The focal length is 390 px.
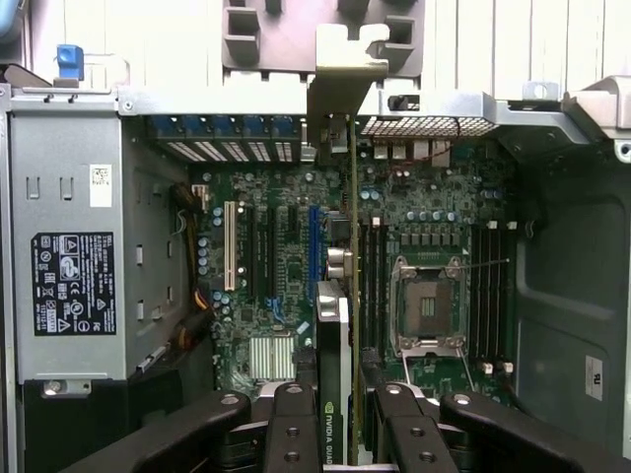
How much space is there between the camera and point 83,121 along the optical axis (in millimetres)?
233

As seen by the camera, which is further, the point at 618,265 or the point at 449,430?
the point at 618,265

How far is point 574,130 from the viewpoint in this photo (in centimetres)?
25.8

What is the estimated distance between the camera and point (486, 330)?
39.5 centimetres

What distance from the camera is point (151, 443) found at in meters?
0.081

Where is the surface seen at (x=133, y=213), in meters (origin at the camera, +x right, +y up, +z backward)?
(-0.118, 0.018, -0.252)

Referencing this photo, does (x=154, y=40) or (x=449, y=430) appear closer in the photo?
(x=449, y=430)

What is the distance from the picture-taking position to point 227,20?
0.356 m

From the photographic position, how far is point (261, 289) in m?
0.386

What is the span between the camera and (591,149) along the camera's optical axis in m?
0.272

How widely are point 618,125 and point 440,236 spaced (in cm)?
17.5

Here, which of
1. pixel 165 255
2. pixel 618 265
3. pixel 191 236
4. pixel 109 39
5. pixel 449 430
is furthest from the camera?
pixel 109 39

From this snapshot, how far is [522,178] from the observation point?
1.260 feet

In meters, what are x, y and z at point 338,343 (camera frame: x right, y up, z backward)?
(0.008, -0.034, -0.128)

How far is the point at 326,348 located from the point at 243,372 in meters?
0.286

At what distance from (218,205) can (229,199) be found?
0.012 meters

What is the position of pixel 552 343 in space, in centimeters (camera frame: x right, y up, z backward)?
(21.2, -9.1, -34.2)

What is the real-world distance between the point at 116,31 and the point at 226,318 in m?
0.314

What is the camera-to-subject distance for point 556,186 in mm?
336

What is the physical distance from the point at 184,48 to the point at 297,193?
7.50 inches

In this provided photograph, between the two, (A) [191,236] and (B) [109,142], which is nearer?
(B) [109,142]

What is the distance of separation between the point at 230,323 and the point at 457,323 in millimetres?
230

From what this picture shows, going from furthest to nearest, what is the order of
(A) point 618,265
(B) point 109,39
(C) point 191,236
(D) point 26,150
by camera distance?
1. (B) point 109,39
2. (C) point 191,236
3. (A) point 618,265
4. (D) point 26,150
